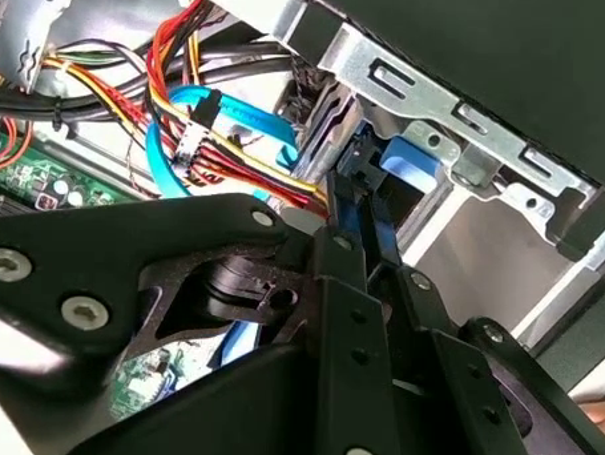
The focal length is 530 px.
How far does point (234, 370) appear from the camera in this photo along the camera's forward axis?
0.262ft

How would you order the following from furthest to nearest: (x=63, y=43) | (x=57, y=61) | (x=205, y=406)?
(x=63, y=43), (x=57, y=61), (x=205, y=406)

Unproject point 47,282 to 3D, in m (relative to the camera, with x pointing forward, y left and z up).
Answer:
(0.071, 0.034, -0.007)

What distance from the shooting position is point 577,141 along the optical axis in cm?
13.0

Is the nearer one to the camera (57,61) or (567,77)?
(567,77)

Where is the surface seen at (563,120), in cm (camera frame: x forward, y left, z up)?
(12.8, -6.4, 2.6)

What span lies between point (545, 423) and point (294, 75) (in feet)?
0.67

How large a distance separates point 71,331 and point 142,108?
0.18 m

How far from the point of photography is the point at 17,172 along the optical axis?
30.5cm

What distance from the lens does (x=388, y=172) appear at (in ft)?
0.51

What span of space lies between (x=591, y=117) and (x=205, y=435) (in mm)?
116

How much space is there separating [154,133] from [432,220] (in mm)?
87

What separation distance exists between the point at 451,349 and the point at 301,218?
0.170 ft

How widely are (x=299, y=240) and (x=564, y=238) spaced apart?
7.8 cm

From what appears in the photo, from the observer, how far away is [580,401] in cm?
38.9

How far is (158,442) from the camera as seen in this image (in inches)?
2.50

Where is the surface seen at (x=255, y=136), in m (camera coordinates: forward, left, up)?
(0.294, 0.026, 0.050)

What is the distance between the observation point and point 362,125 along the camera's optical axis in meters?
0.16

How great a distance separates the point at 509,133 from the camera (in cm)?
13.4

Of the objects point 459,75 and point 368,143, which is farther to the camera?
point 368,143

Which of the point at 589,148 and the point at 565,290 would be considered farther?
the point at 565,290

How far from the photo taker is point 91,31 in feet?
0.93

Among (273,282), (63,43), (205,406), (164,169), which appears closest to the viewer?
(205,406)
